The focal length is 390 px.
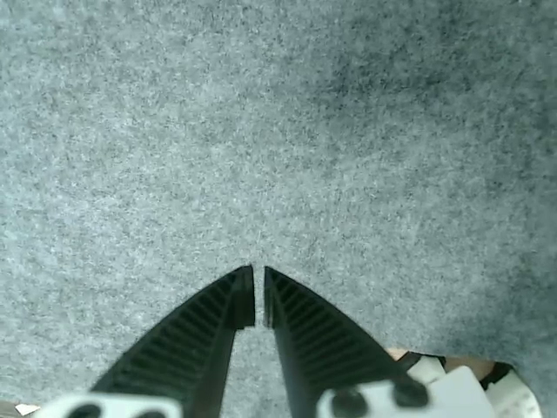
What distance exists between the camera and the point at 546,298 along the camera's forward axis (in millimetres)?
221

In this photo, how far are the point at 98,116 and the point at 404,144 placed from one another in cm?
15.5

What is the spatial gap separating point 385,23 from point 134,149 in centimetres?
13.7

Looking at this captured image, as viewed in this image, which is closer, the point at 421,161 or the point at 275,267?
the point at 421,161

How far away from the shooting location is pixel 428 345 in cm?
23.0

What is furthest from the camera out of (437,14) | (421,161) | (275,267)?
(275,267)

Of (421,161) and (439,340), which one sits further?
(439,340)

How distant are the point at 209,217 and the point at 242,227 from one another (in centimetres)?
1.9

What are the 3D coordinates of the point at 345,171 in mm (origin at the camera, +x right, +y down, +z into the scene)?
(36, -20, 204)

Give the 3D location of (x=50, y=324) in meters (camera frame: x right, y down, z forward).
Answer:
(-0.140, 0.071, 0.244)

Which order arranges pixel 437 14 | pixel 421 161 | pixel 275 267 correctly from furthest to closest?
pixel 275 267 > pixel 421 161 > pixel 437 14

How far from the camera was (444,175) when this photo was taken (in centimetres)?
20.3

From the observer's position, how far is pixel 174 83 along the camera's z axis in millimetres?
193

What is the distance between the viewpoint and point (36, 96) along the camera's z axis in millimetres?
198

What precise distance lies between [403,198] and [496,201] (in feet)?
0.157

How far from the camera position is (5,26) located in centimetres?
18.8

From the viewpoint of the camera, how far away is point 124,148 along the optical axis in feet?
0.672

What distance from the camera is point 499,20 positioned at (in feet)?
0.585

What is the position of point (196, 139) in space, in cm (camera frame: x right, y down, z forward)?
(-4.2, -3.6, 20.2)

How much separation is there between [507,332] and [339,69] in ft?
0.576

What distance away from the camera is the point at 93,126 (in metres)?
0.202

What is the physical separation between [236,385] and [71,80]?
201 millimetres
